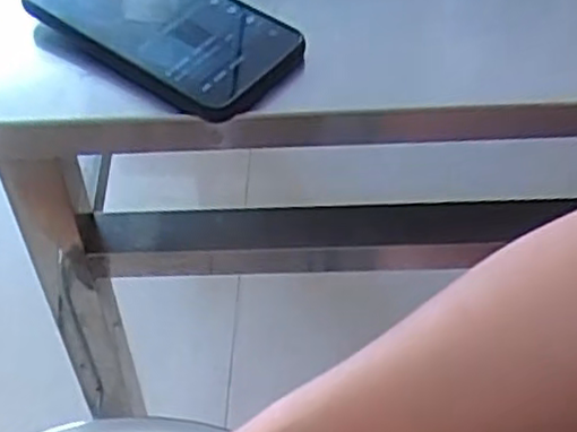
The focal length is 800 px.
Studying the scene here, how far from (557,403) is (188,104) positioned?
218 mm

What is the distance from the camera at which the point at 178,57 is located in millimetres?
421

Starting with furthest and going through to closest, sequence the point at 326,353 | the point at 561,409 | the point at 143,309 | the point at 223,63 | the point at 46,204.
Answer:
the point at 326,353
the point at 143,309
the point at 46,204
the point at 223,63
the point at 561,409

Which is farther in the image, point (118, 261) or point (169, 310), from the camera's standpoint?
point (169, 310)

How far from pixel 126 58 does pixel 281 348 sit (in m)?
0.590

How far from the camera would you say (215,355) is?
927 mm

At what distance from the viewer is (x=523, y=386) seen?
1.038ft

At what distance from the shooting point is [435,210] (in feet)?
1.800

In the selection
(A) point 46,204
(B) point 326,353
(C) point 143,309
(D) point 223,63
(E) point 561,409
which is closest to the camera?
(E) point 561,409

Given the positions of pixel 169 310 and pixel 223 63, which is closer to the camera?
pixel 223 63

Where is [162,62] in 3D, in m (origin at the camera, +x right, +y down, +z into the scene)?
(-0.066, -0.079, 0.418)

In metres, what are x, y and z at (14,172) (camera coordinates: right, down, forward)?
(-0.161, -0.026, 0.461)

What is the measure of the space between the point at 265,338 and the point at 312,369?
3.67 inches

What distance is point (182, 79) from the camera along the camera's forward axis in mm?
412

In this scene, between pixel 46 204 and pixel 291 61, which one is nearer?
pixel 291 61

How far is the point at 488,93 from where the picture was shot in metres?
0.826

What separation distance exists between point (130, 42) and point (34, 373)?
2.043 ft

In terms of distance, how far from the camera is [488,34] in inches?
29.21

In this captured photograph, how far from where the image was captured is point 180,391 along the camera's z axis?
0.953 meters

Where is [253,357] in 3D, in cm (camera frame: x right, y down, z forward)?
(-4.1, 17.0, 94.8)

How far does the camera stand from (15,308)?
0.950 m

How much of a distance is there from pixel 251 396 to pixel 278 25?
25.38 inches
